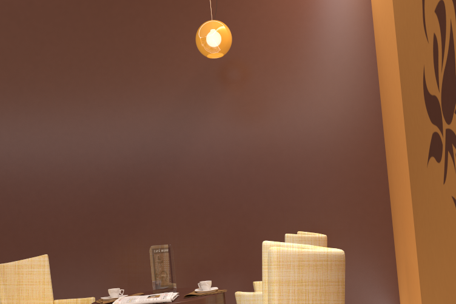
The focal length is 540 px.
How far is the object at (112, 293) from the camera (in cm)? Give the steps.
Edge pixels: (100, 298), (125, 294)
True span ≈ 16.5 cm
Span in the image = √((125 − 100)² + (298 − 294)²) = 25 px
Depth = focal length × true span / span in the image = 540 × 16.5 / 25 = 356.4 cm
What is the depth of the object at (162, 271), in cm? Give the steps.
Edge pixels: (161, 244), (165, 291)
True span ≈ 30.9 cm
Span in the image = √((165 − 161)² + (291 − 244)²) = 47 px
Depth = focal length × true span / span in the image = 540 × 30.9 / 47 = 355.0 cm
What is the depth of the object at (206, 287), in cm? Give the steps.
Edge pixels: (195, 292), (217, 287)
True span ≈ 14.3 cm
Span in the image = √((217 − 195)² + (292 − 287)²) = 23 px
Depth = focal length × true span / span in the image = 540 × 14.3 / 23 = 335.7 cm
